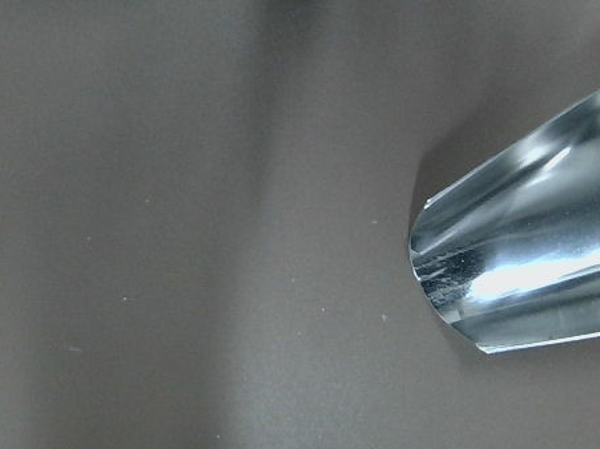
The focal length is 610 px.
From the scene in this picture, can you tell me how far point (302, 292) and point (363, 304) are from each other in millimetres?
28

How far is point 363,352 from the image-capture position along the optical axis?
0.898 ft

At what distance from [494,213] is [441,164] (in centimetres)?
3.2

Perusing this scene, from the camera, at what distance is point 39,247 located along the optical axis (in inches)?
10.70

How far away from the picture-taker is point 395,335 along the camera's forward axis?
0.895 feet

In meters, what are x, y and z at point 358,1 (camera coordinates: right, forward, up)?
(0.024, 0.259, 0.093)

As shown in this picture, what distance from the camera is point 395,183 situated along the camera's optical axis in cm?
26.6

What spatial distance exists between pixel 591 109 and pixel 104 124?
0.657 ft

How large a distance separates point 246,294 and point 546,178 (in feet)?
0.443

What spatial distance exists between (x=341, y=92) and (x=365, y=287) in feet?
0.280

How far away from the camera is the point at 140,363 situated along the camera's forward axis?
0.906 ft

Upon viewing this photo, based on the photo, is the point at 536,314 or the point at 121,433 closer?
the point at 536,314

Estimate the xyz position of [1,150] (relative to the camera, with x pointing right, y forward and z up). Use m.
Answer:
(-0.127, 0.268, 0.032)

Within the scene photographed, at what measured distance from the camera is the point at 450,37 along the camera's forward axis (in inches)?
10.22

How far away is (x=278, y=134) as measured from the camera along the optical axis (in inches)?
10.43

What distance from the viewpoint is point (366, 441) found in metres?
0.278

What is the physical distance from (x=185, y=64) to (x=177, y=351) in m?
0.125

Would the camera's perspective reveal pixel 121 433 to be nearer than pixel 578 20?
No

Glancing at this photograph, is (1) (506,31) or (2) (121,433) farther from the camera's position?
(2) (121,433)

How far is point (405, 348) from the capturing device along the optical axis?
27.3 cm

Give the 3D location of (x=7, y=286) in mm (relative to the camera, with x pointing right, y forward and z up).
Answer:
(-129, 274, -27)
